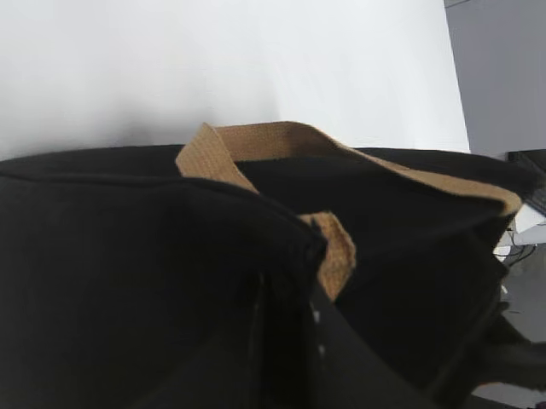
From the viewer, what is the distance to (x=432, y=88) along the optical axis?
1.622ft

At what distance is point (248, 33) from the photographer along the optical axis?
0.32 m

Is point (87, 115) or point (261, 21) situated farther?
point (261, 21)

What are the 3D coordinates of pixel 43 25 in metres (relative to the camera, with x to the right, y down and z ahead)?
(-0.127, -0.092, 0.232)

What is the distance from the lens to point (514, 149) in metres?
0.92

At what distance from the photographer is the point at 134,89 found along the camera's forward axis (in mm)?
262

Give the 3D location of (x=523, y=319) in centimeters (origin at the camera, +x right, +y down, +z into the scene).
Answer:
(82.9, 42.3, 140.9)

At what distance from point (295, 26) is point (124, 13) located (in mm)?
146

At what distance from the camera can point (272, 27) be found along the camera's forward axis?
1.102ft

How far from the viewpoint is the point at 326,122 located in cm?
37.2

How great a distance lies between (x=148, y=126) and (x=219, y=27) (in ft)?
0.31

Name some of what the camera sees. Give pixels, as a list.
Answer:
- tan handle (256, 145)

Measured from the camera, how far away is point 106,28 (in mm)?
253

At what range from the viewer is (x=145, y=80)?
267 millimetres

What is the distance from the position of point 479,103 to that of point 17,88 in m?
0.88

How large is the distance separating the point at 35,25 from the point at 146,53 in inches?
2.44

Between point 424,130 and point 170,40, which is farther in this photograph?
point 424,130

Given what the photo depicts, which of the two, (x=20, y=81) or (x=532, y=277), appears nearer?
(x=20, y=81)
